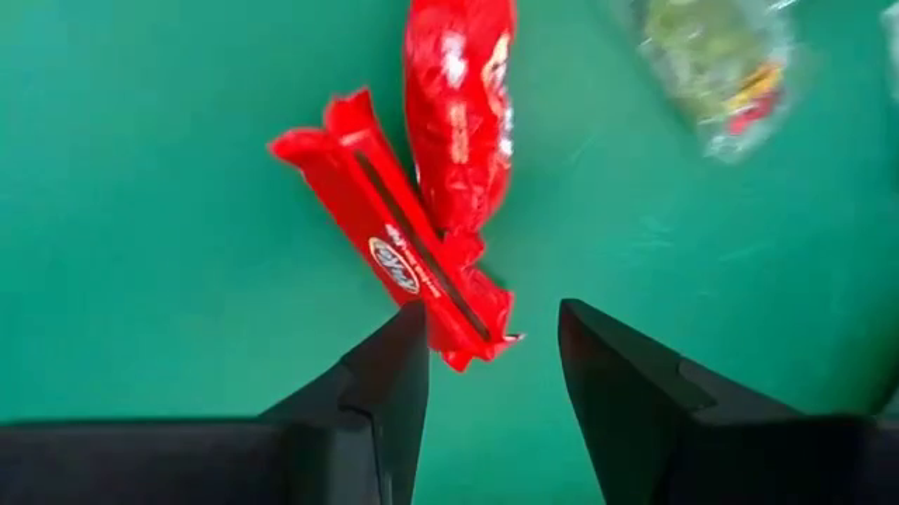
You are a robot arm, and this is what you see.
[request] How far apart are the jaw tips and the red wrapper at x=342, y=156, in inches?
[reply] 2.3 in
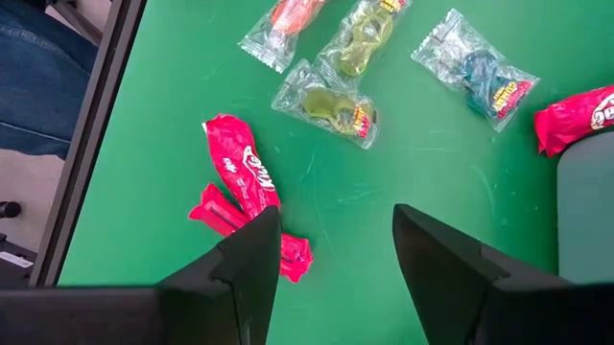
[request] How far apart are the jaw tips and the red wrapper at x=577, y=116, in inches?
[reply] 6.9 in
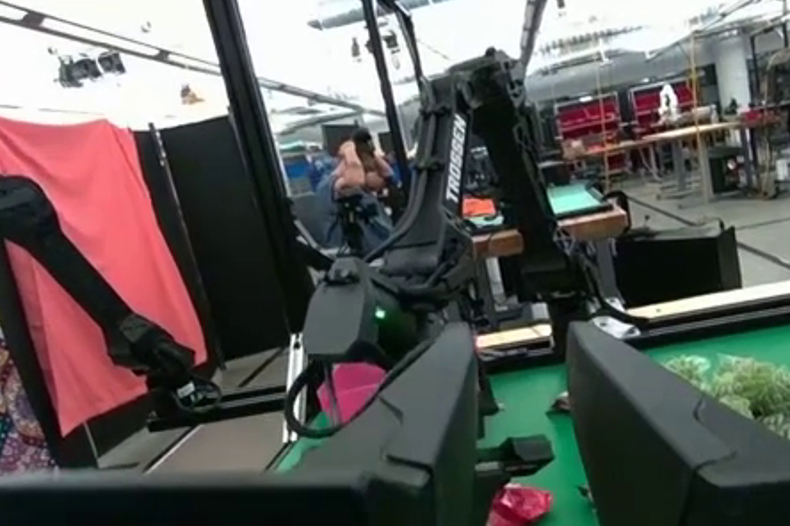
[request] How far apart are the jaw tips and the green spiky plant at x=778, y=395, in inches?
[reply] 10.3 in
